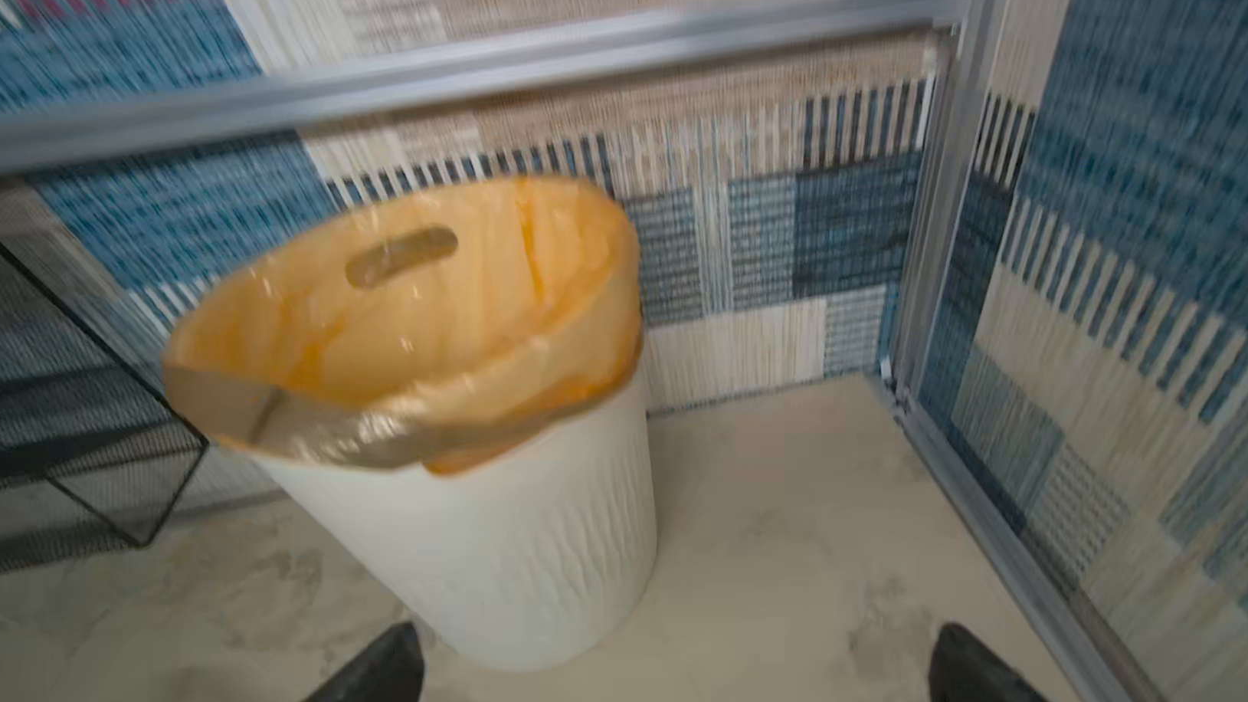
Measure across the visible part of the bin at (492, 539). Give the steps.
True size ~ 24.8 cm
Edge pixels: (339, 542), (623, 212)
Apparent size = sqrt((623 - 339)**2 + (542 - 212)**2) = 435 px
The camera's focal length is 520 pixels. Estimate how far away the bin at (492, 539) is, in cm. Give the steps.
Distance = focal length * true size / apparent size = 520 * 24.8 / 435 = 29.6 cm
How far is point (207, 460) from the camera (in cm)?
57.6
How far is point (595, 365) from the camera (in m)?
0.281
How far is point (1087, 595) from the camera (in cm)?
44.1
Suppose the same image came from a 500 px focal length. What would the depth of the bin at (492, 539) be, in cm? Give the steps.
Distance = focal length * true size / apparent size = 500 * 24.8 / 435 = 28.5 cm
